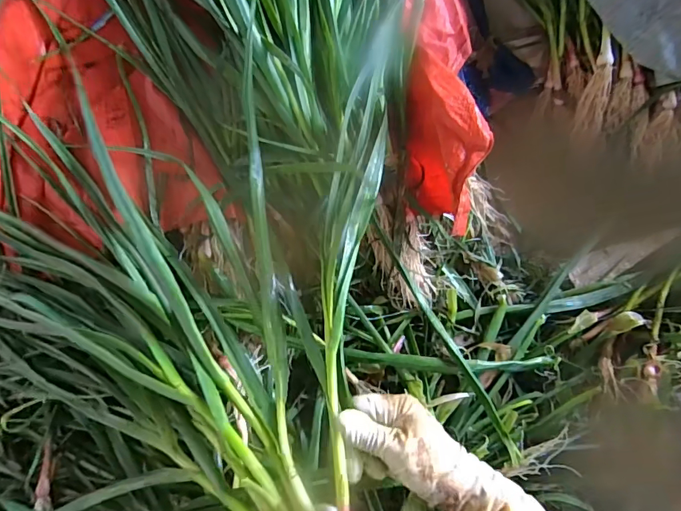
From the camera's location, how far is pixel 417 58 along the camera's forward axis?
484mm

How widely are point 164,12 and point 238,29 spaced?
121 millimetres

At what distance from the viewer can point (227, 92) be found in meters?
0.496

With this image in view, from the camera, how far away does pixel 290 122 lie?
0.479m

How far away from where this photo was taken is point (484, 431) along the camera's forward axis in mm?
479

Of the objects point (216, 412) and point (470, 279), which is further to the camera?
point (470, 279)

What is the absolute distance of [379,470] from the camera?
36.2cm

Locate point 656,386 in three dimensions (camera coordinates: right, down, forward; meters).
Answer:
(0.331, 0.137, 0.448)

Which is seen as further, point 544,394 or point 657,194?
point 657,194

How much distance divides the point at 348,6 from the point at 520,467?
527mm

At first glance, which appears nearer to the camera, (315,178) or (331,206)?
(331,206)

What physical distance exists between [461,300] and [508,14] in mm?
444

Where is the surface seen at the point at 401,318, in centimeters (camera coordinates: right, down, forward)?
(7.2, 7.2, 51.6)

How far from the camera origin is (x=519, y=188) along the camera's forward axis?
2.207 feet

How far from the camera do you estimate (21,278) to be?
54.5 centimetres

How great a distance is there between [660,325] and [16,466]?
2.465 ft

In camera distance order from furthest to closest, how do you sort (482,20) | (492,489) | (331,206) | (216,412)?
(482,20) > (331,206) > (216,412) > (492,489)

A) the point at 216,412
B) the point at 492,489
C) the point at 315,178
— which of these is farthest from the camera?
the point at 315,178

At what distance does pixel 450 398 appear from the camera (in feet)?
1.514

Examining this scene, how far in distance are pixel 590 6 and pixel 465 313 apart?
0.426 metres

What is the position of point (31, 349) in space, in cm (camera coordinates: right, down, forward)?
(-35.2, 10.6, 54.4)

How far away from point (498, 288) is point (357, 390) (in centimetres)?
20.3

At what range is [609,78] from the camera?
523mm
